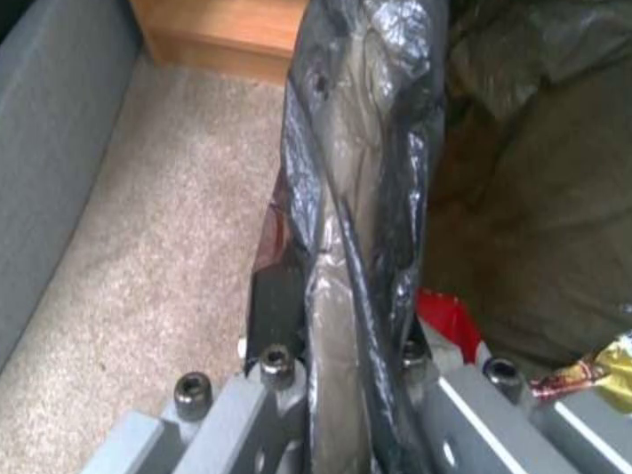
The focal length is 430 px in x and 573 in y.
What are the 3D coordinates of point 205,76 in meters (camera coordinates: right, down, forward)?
(-0.183, -0.199, 0.704)

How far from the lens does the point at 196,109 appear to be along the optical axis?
68.0 centimetres

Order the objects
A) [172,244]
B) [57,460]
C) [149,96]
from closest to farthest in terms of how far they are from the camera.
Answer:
[57,460], [172,244], [149,96]

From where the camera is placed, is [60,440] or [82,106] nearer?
[60,440]

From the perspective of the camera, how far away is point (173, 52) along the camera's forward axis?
69.9 centimetres

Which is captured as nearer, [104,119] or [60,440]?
[60,440]

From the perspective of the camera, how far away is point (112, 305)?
56.6 centimetres

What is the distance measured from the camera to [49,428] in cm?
51.4

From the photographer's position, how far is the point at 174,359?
20.82 inches

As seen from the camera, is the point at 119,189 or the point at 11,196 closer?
the point at 11,196

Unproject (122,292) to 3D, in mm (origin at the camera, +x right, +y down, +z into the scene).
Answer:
(-265, 57, 571)

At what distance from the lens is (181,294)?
1.841 ft

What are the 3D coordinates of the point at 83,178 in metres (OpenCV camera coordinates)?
(-0.344, -0.065, 0.614)

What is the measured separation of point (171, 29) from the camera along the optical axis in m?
0.660

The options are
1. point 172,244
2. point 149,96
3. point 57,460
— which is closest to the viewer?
point 57,460

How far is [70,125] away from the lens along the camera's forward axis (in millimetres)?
580

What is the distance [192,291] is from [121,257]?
0.120 m

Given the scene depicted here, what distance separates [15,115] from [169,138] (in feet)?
0.707

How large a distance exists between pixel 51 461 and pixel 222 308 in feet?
0.816

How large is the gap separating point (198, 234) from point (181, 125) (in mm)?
158

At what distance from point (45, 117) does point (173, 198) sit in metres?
0.183

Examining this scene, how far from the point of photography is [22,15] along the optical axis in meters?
0.507

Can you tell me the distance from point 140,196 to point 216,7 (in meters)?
0.248
